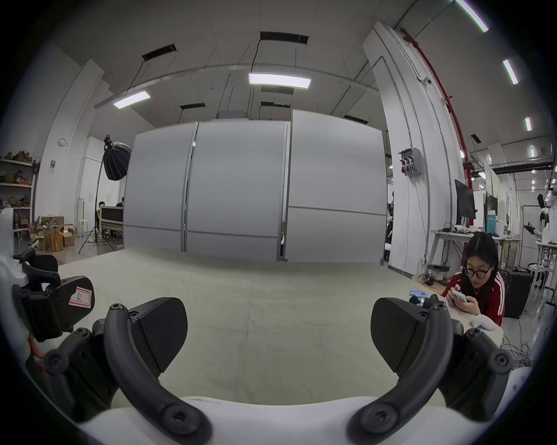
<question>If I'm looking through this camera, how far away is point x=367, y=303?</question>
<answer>56.8 cm.</answer>
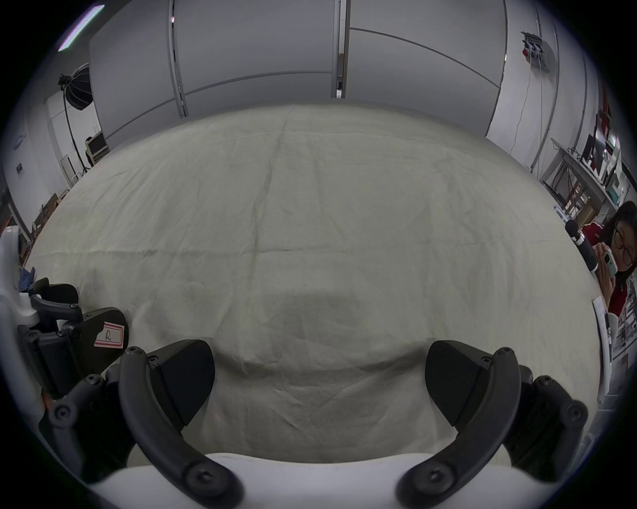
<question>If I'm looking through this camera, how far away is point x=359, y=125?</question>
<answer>26.2 cm.</answer>
